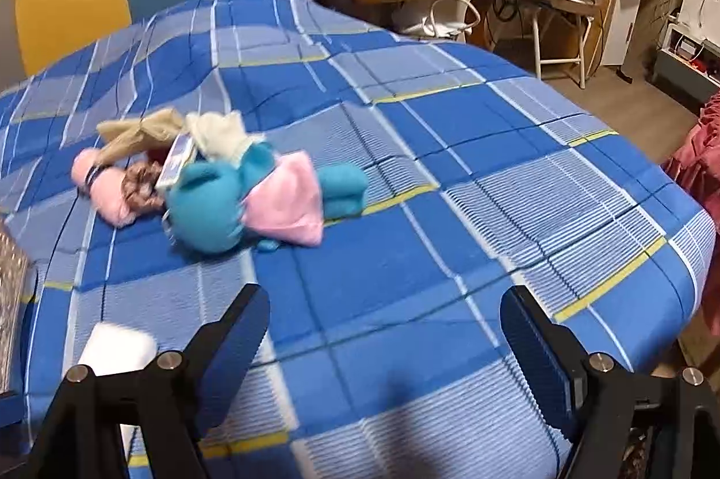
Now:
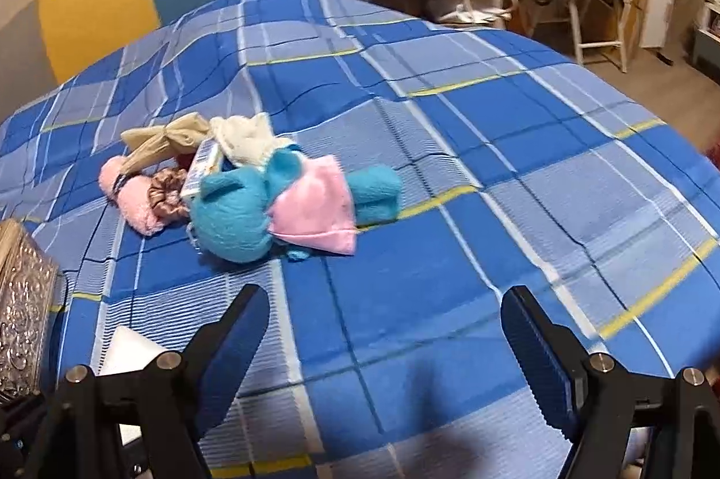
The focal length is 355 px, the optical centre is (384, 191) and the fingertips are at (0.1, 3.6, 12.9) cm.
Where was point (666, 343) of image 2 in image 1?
[620, 330]
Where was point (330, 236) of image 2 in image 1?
[299, 228]
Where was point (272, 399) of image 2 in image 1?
[247, 377]
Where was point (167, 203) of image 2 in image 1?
[139, 195]
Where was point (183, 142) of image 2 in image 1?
[158, 137]
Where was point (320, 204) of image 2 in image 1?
[291, 197]
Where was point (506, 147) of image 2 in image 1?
[464, 151]
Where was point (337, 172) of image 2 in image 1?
[308, 167]
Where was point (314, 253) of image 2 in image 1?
[282, 244]
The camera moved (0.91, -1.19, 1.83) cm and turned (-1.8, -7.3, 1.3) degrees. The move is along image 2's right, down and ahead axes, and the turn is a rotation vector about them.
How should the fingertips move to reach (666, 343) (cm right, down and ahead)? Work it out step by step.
Same point in image 1: (620, 330)
Lens distortion: too large to triangulate
Depth by eye ≈ 16.7 cm
Right of the camera ≈ 19.3 cm
Down from the camera ≈ 10.4 cm
From the fingertips = (right, down, depth) - fingertips = (19.3, 10.4, 16.7) - (0.1, 3.6, 12.9) = (19.2, 6.8, 3.8) cm
If I closed now, would that point be between the fingertips? no
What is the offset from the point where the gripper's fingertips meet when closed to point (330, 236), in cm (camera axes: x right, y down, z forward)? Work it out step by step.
Same point in image 1: (299, 228)
Lens distortion: small
Without the rotation = (299, 228) rotated by (1.8, 7.3, -1.3) degrees = (347, 217)
Parallax in y = 217 - 236 = -19 px
Pixels from centre = 217 - 191 = 26 px
Depth = (focal length × move down - pixels from centre × move ahead) / parallax = (355 × (-1.19) - 26 × 1.83) / (-19) = (-422.45 - 47.58) / (-19) = -470.03 / (-19) = 24.7 cm
Right of the camera = (x - centre x) × depth / focal length = (330 - 384) × 24.7 / 355 = -3.8 cm
Down from the camera = (y - centre y) × depth / focal length = (236 - 191) × 24.7 / 355 = 3.1 cm
From the fingertips = (right, down, depth) - fingertips = (-3.8, 3.1, 24.7) - (0.1, 3.6, 12.9) = (-3.9, -0.5, 11.8) cm
If I closed now, would that point be between the fingertips? no
